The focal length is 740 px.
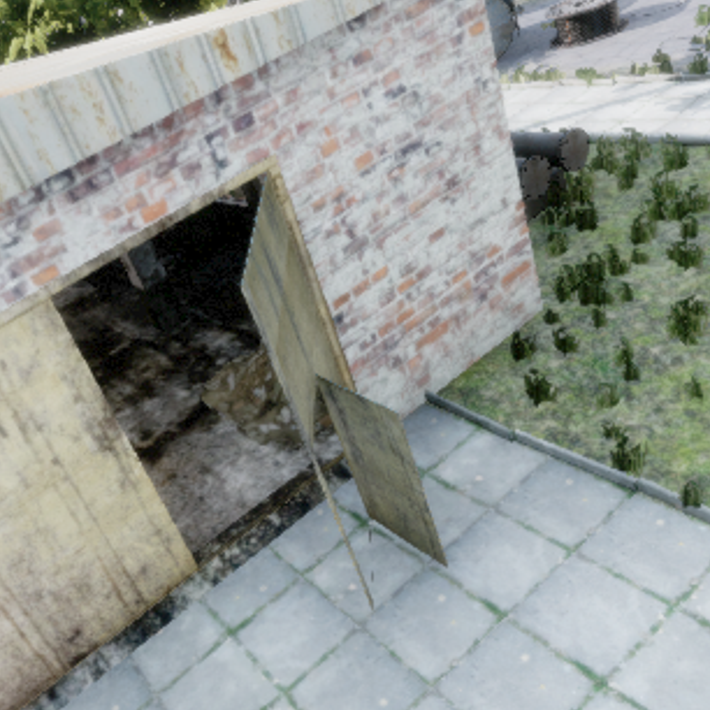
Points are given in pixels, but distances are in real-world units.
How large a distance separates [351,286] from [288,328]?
232 centimetres

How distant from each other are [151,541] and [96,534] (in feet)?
2.33

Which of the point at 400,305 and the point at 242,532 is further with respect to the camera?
the point at 400,305

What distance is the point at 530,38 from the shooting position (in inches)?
965

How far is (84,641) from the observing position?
7920mm

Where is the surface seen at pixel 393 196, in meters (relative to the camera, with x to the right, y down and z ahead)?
(0.40, -1.92, 9.16)

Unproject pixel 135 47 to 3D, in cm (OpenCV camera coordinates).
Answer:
(-244, -341, 786)

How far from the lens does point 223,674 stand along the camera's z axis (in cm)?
756

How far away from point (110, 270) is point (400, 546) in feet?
40.8

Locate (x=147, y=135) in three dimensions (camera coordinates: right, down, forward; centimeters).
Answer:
(-203, -213, 693)

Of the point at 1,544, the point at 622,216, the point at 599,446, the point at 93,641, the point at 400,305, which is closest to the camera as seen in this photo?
the point at 1,544

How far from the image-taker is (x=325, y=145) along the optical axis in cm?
833

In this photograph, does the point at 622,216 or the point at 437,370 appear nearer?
the point at 437,370

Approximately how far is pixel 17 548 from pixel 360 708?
3.68 meters

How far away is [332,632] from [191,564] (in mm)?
1955

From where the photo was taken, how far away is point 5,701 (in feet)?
24.5

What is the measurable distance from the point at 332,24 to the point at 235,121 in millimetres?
1424

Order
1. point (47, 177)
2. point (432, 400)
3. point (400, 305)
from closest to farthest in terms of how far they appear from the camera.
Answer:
point (47, 177) < point (400, 305) < point (432, 400)

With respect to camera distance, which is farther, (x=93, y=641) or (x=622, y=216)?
(x=622, y=216)

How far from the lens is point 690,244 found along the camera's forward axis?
11388mm

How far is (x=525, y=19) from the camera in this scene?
2674 cm

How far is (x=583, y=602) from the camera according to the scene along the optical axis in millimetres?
7377

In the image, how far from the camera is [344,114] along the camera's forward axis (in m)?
8.39
